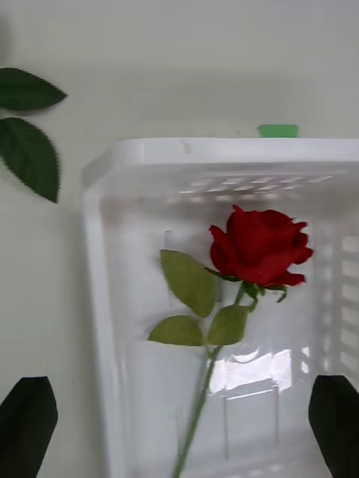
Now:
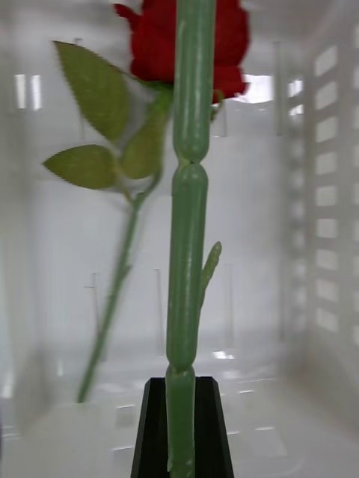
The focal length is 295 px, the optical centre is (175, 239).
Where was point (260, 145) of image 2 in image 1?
[300, 297]
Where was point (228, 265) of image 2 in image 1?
[276, 388]
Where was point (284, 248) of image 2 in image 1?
[316, 370]
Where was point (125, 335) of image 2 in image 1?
[199, 449]
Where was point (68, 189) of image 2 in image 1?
[159, 348]
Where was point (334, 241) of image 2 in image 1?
[354, 368]
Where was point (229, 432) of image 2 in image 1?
out of view
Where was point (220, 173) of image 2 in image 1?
[271, 321]
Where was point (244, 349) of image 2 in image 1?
[286, 447]
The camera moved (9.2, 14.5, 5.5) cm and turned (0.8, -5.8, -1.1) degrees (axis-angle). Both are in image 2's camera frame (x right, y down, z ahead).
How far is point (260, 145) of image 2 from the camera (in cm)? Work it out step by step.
Same point in image 1: (300, 297)
Lens distortion: small
With the camera's turn undone = (300, 297) rotated by (-0.8, 5.8, 1.1) degrees = (336, 307)
Disparity in y = 307 − 145 = 162 px
Pixels from centre = 307 − 239 = 68 px
Depth = (focal length × move down − pixels from centre × move ahead) ÷ disparity = (295 × 14.5 − 68 × 5.5) ÷ 162 = (4277.5 − 374) ÷ 162 = 3903.5 ÷ 162 = 24.1 cm
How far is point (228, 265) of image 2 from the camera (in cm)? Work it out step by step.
Same point in image 1: (276, 388)
Lens distortion: small
With the camera's turn undone = (276, 388) rotated by (-0.8, 5.8, 1.1) degrees = (308, 402)
Disparity in y = 402 − 265 = 137 px
Pixels from centre = 402 − 239 = 163 px
Depth = (focal length × move down − pixels from centre × move ahead) ÷ disparity = (295 × 14.5 − 163 × 5.5) ÷ 137 = (4277.5 − 896.5) ÷ 137 = 3381 ÷ 137 = 24.7 cm
